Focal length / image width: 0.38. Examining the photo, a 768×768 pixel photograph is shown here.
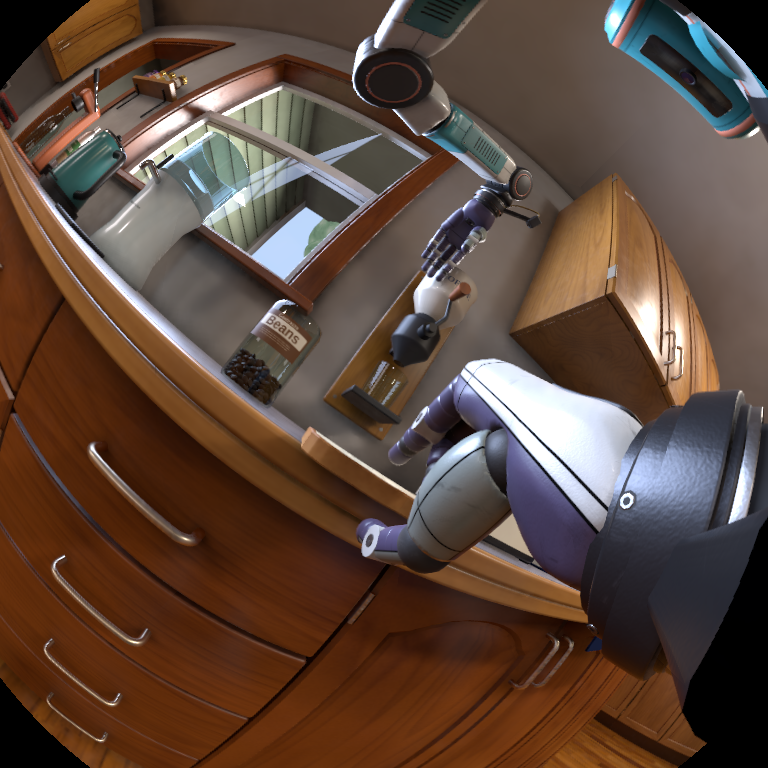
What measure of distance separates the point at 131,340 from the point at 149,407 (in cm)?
7.7

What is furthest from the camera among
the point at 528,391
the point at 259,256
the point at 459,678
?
the point at 259,256

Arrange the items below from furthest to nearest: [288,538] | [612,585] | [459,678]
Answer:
[459,678]
[288,538]
[612,585]

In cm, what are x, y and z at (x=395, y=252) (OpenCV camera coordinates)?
(2.9, -32.7, 67.4)

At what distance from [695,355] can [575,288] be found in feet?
2.309

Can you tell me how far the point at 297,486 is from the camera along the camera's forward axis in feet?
0.580

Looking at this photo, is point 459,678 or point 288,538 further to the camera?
point 459,678

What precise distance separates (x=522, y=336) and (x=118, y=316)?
80.1cm

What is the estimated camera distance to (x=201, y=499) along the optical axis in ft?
0.672

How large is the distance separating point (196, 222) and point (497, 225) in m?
0.848

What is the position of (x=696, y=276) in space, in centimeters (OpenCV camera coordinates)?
(157.1, -54.1, 77.6)

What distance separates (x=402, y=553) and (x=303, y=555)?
0.590 feet

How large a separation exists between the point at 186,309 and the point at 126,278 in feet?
0.570

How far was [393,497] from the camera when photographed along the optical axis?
164 mm

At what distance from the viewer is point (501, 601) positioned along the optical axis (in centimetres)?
20.9

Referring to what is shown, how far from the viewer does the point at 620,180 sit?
0.604 m

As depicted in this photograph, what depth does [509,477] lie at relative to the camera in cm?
6.7

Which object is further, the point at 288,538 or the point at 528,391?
the point at 288,538

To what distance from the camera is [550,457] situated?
0.186 feet

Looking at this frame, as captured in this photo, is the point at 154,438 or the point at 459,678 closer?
the point at 154,438

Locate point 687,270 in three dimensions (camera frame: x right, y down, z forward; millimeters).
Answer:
(1519, -568, 801)

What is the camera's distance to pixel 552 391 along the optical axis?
7.6 centimetres

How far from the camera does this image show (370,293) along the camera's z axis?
25.25 inches
